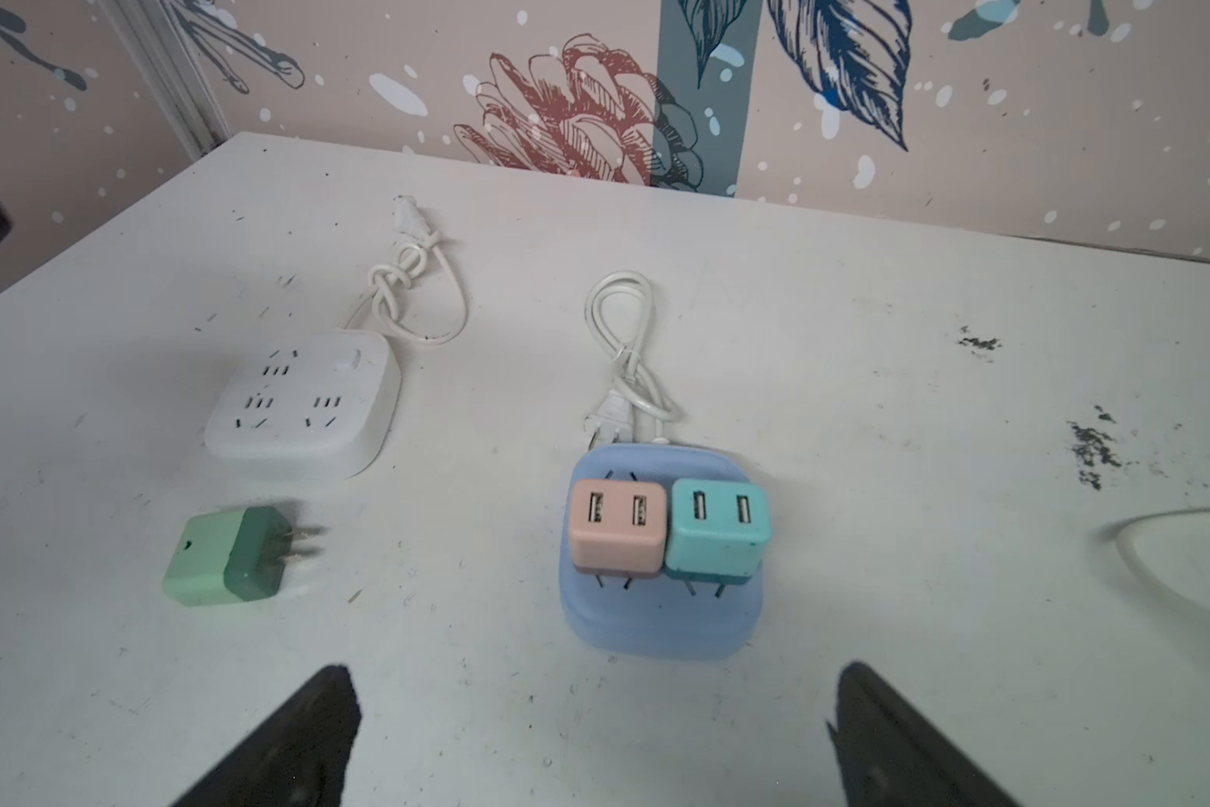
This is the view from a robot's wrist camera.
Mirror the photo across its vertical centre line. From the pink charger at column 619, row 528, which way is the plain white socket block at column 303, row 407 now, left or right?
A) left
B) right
B
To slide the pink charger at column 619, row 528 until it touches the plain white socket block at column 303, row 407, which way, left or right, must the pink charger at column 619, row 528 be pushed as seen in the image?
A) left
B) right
A
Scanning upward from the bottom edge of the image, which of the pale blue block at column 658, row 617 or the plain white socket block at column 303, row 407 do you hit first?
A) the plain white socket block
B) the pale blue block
B
